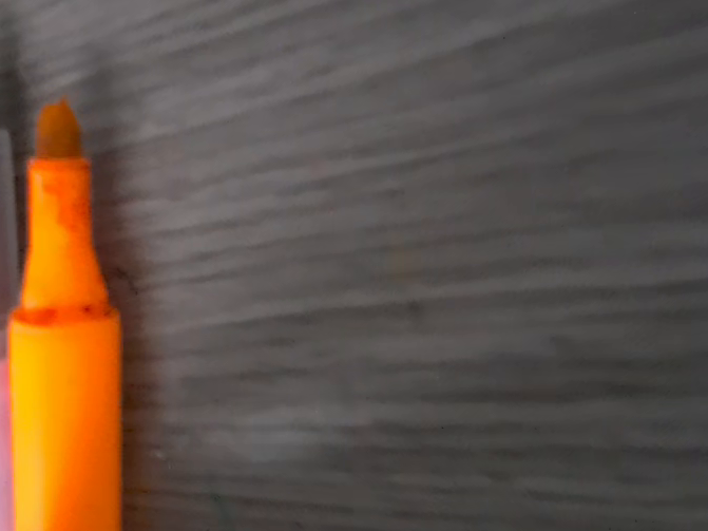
The range from the camera to the spot at [323, 292] is 3.5 in.
The distance from the camera to the spot at [541, 328] comes out to 3.4 in.
In camera coordinates, the spot at [562, 309] has a depth of 3.4 in.
The spot at [52, 79] is at a depth of 3.6 in.
